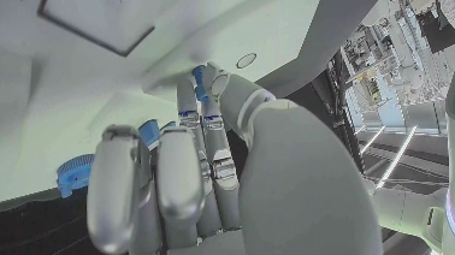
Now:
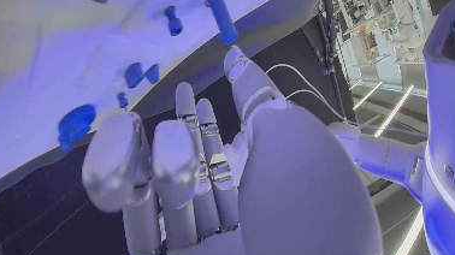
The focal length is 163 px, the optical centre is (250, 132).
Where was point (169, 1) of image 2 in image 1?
[200, 60]
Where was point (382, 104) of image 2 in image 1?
[386, 147]
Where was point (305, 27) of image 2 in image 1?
[315, 80]
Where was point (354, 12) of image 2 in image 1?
[355, 60]
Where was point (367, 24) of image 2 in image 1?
[369, 71]
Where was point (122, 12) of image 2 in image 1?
[144, 66]
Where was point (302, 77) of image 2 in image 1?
hidden
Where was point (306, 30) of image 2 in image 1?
[316, 84]
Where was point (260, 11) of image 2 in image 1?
[282, 70]
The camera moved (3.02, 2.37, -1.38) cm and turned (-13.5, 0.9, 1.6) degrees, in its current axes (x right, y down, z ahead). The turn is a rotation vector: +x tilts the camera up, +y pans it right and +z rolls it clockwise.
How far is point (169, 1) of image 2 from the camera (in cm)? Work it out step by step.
In image 1: (200, 60)
Lens distortion: too large to triangulate
Depth by eye ≈ 11.5 cm
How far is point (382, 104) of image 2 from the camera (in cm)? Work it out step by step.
In image 1: (386, 147)
Lens distortion: too large to triangulate
Depth by eye ≈ 343.3 cm
